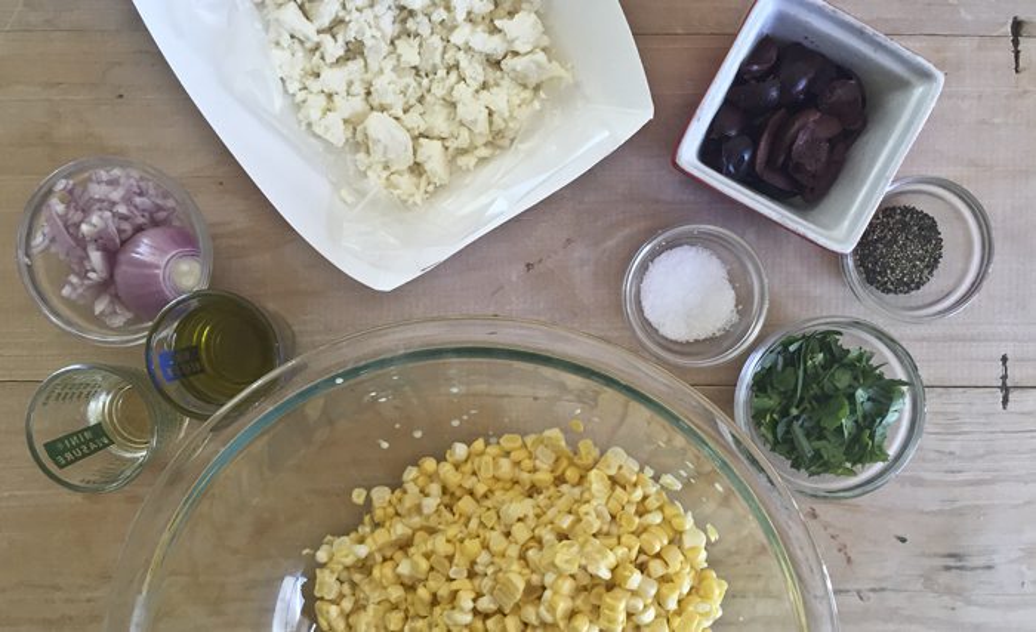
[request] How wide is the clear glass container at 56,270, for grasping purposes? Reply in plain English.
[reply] Edge to edge, the clear glass container at 56,270 spans 7.6 cm.
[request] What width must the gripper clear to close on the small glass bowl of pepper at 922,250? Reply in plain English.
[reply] Width-wise, the small glass bowl of pepper at 922,250 comes in at 6.4 cm.
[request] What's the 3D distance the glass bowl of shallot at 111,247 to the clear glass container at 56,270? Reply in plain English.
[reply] A straight line from the glass bowl of shallot at 111,247 to the clear glass container at 56,270 would be 2.6 cm long.
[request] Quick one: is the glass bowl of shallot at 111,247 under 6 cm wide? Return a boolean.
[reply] False
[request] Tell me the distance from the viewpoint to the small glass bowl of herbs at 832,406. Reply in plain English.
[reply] The camera is separated from the small glass bowl of herbs at 832,406 by 56.0 cm.
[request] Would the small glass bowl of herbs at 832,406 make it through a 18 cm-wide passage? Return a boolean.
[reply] True
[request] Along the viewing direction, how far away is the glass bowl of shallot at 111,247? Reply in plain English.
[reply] Along the camera's viewing axis, the glass bowl of shallot at 111,247 is 56.0 cm out.
